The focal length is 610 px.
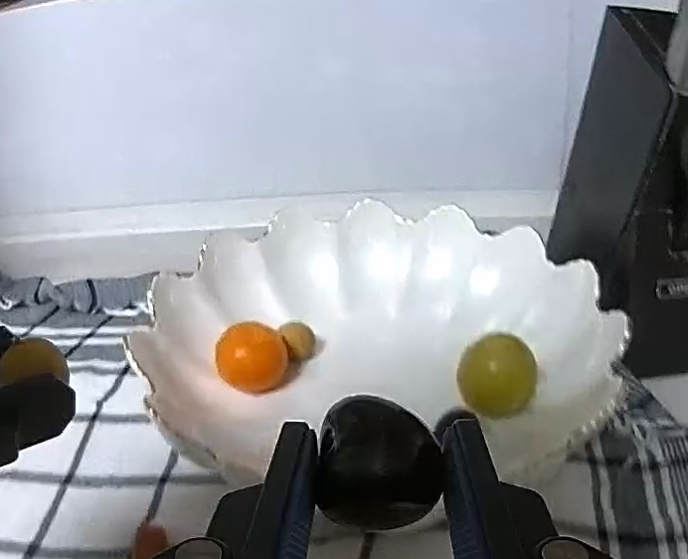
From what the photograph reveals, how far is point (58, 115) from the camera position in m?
0.46

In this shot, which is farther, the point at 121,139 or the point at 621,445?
the point at 121,139

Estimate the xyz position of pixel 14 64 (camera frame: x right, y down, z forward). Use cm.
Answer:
(-27.7, -17.7, 43.6)

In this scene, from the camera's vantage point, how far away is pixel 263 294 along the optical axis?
431 mm

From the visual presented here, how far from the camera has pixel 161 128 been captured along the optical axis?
1.553 feet

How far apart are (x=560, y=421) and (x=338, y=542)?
12.9 centimetres

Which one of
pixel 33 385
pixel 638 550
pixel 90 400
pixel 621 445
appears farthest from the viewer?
pixel 90 400

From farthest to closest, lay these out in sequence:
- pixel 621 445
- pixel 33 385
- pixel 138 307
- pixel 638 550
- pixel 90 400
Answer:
pixel 138 307 → pixel 90 400 → pixel 621 445 → pixel 638 550 → pixel 33 385

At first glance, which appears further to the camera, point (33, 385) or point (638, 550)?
point (638, 550)

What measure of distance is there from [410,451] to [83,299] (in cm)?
43.0

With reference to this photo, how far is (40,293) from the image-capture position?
0.48m

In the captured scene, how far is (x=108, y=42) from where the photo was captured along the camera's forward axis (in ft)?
1.42

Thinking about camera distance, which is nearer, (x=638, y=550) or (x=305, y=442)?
(x=305, y=442)

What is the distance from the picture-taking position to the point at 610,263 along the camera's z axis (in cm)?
35.4

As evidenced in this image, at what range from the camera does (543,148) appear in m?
0.49

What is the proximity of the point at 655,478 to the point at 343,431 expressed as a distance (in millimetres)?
258

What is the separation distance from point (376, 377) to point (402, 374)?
1.6cm

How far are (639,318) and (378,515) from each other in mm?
297

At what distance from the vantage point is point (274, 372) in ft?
1.18

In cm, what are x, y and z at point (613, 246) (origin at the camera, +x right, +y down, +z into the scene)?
(16.4, -2.0, 34.8)

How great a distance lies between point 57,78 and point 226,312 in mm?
247

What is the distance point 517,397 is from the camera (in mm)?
325

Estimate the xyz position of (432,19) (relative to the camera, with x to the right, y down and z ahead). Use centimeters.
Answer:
(6.6, -19.8, 43.3)
